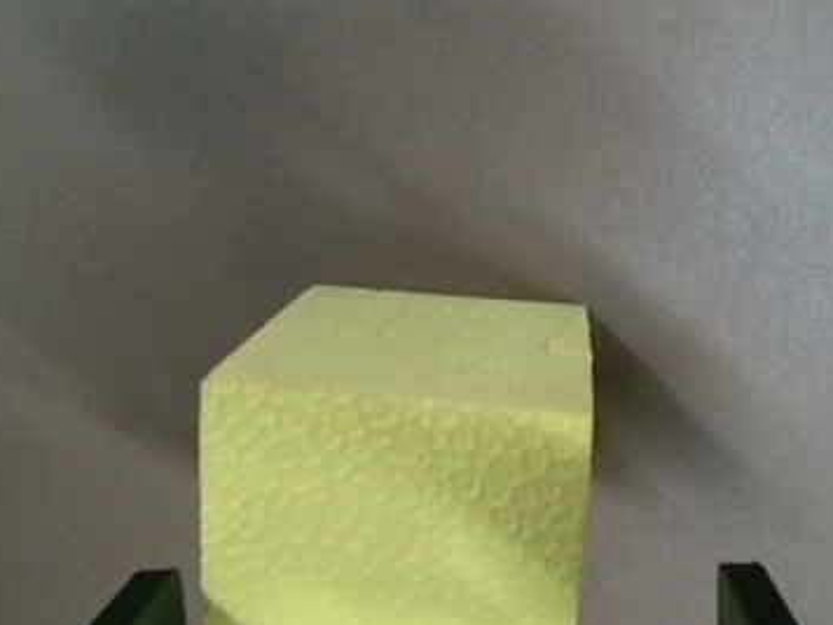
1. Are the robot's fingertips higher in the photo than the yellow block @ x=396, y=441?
no
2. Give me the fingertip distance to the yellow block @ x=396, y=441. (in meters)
0.046 m
